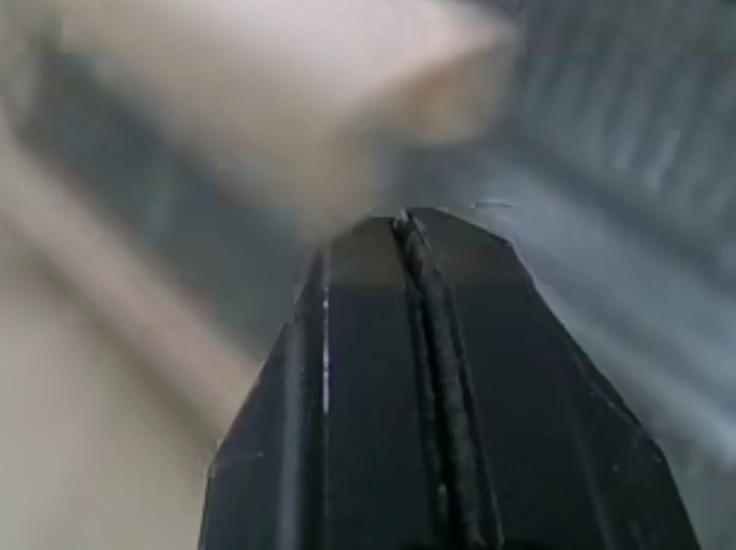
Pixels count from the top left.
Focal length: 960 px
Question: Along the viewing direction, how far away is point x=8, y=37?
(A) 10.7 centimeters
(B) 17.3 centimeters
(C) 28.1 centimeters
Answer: (C)

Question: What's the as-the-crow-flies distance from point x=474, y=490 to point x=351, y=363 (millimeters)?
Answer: 13 millimeters

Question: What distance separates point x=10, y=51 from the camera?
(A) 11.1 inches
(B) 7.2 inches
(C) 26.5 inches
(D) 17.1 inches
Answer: (A)

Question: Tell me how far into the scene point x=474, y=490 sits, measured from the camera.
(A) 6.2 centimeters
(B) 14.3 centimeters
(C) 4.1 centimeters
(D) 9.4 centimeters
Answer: (A)

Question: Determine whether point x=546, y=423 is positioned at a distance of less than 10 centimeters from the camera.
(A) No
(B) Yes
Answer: (B)

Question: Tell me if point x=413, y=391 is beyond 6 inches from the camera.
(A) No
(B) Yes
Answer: (A)

